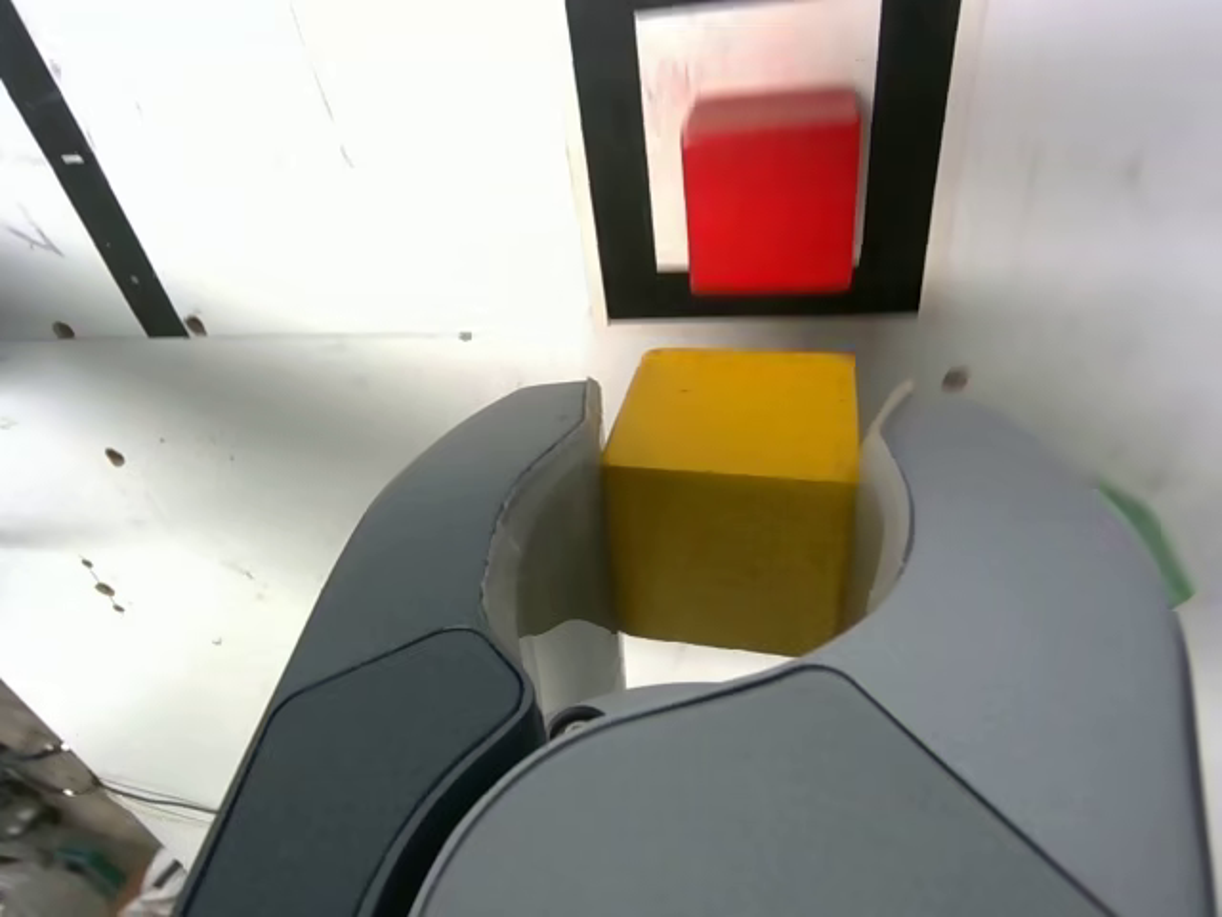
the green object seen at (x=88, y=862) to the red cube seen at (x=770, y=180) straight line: 3886 millimetres
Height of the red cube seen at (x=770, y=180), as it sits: 40 millimetres
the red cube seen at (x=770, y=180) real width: 40 millimetres
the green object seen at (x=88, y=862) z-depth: 2968 millimetres
